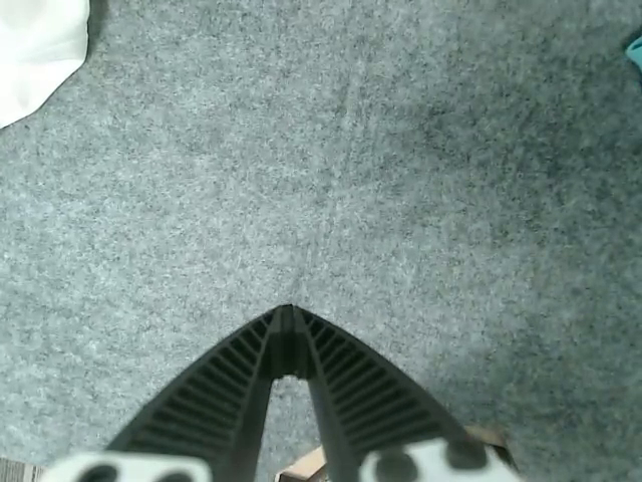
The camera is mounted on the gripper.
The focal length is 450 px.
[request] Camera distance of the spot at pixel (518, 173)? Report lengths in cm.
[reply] It's 20.7 centimetres away.
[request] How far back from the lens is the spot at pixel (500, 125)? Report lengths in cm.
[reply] Depth: 20.3 centimetres.
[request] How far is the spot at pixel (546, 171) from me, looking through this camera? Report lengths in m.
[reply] About 0.206 metres from the camera.
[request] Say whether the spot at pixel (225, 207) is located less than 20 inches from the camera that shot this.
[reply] Yes
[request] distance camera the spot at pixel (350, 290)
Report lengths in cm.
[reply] About 22.5 centimetres from the camera.
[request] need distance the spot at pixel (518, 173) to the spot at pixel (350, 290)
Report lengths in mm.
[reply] It comes to 95 millimetres.
